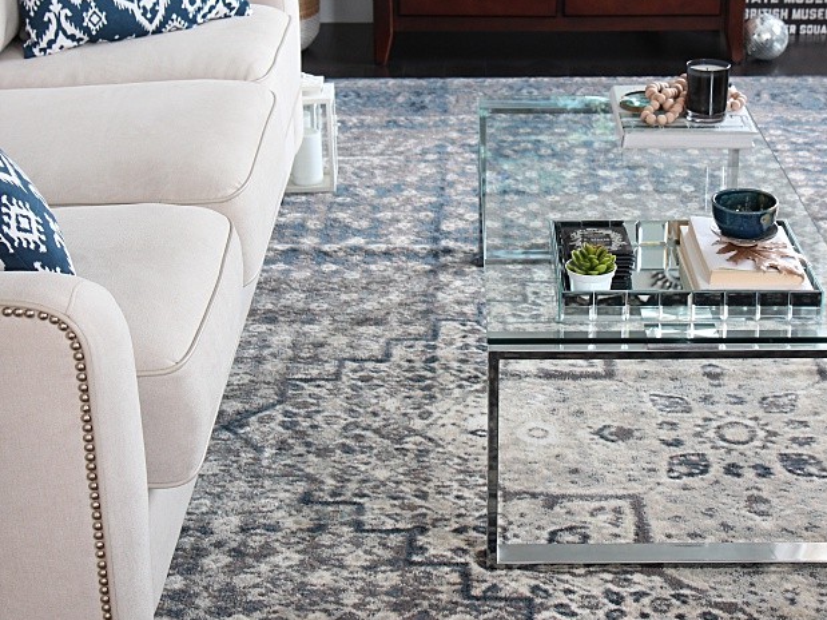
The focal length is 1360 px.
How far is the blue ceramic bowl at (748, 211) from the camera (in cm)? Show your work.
Opposite edges: (711, 213), (777, 213)
True size ~ 10.8 cm
Size in the image = 777 - 711 = 66 px
Depth = focal length * true size / size in the image = 1360 * 10.8 / 66 = 222.5 cm
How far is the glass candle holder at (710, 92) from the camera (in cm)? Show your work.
Opposite edges: (707, 59), (707, 125)
True size ~ 13.4 cm
Size in the image = 125 - 59 = 66 px
Depth = focal length * true size / size in the image = 1360 * 13.4 / 66 = 276.1 cm
